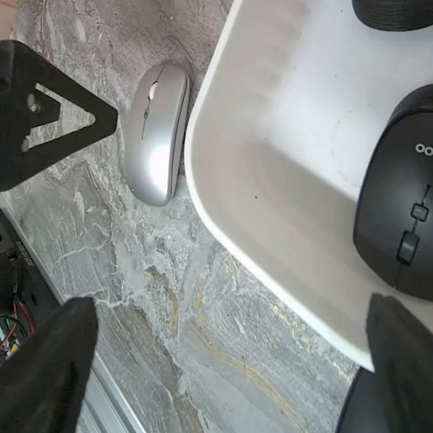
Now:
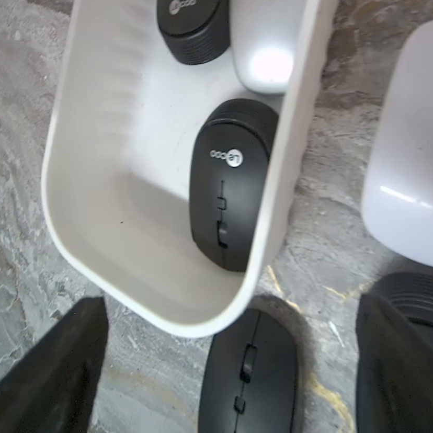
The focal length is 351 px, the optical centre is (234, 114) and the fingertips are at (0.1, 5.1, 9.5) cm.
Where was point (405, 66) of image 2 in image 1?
out of view
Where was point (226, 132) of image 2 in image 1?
out of view
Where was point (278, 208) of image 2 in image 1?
out of view
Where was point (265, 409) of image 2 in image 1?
out of view
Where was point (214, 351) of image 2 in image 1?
[361, 381]
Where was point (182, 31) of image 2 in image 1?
out of view
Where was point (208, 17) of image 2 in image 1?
out of view
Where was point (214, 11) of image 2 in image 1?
out of view
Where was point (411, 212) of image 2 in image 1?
out of view
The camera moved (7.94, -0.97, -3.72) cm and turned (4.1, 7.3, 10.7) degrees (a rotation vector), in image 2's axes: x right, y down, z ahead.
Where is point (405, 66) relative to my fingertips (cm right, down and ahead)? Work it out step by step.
Same point in image 1: out of view, so can't triangulate
Estimated depth ≈ 17.3 cm
Right of the camera ≈ 8.5 cm
Down from the camera ≈ -2.2 cm
From the fingertips = (right, down, depth) - fingertips = (8.5, -2.2, 17.3) - (0.1, 5.1, 9.5) = (8.4, -7.3, 7.8) cm
If I closed now, would that point be between the fingertips? no
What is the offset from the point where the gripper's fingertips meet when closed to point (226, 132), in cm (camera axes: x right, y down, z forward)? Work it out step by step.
Same point in image 1: out of view, so can't triangulate
Estimated depth ≈ 20.8 cm
Right of the camera ≈ -0.5 cm
Down from the camera ≈ 0.9 cm
From the fingertips = (right, down, depth) - fingertips = (-0.5, 0.9, 20.8) - (0.1, 5.1, 9.5) = (-0.6, -4.2, 11.3) cm
If I closed now, would that point be between the fingertips? no
